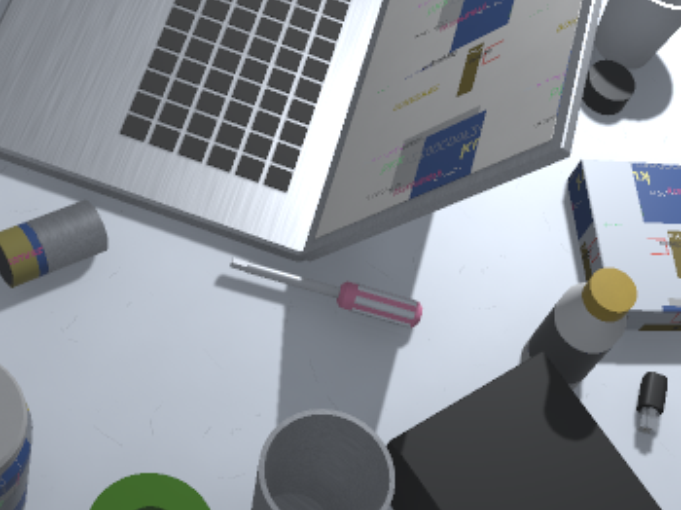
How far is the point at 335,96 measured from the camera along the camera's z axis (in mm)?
951

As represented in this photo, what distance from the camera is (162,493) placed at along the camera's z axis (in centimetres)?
77.4

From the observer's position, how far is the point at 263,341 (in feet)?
2.815

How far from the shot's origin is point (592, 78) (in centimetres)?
100.6

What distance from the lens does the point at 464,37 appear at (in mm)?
882

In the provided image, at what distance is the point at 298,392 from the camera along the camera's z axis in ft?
2.775

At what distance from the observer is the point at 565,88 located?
0.764 m

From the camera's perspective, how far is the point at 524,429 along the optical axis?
2.653 ft

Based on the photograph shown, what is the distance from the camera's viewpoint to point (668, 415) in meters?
0.899
